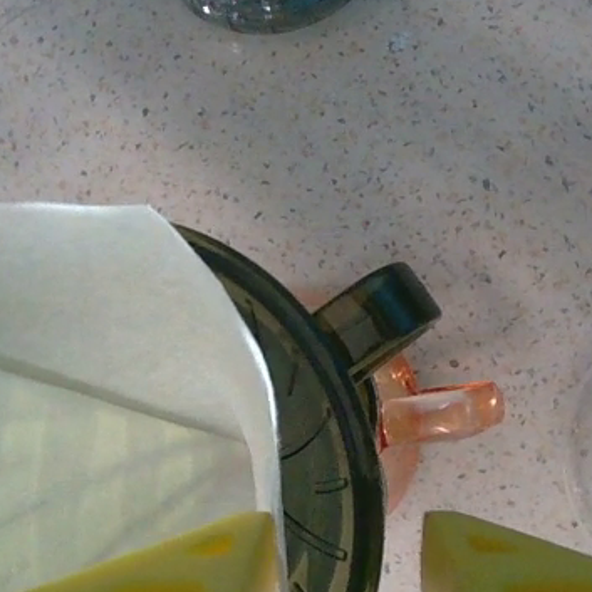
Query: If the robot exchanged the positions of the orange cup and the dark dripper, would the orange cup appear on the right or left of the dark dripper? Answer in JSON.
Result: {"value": "left"}
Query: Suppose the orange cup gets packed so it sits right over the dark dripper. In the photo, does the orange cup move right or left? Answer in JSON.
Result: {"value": "left"}
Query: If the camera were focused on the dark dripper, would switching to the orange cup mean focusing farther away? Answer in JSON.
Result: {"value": "yes"}
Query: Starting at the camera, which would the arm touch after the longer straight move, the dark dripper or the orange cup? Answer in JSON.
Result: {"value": "the orange cup"}
